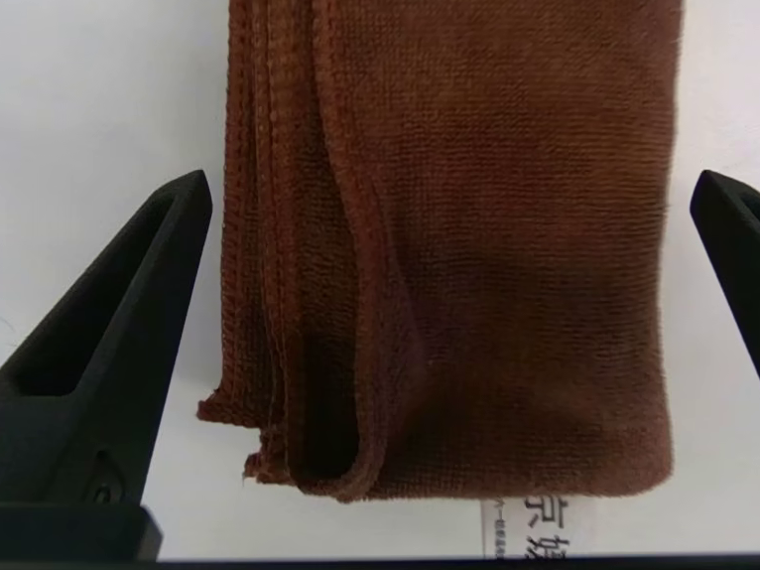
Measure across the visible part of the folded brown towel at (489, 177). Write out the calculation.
Real size: about 9.0 cm
Edges: (225, 171), (668, 182)
Size in pixels = sqrt((668 - 225)^2 + (182 - 171)^2) = 443 px
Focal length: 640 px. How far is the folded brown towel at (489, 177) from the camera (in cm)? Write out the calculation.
Distance from the camera = focal length * real size / size in pixels = 640 * 9.0 / 443 = 13.0 cm
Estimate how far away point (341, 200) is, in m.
0.123
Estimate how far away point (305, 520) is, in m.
0.197
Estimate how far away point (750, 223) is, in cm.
10.3
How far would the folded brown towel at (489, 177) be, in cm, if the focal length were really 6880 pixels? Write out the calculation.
Distance from the camera = focal length * real size / size in pixels = 6880 * 9.0 / 443 = 139.8 cm
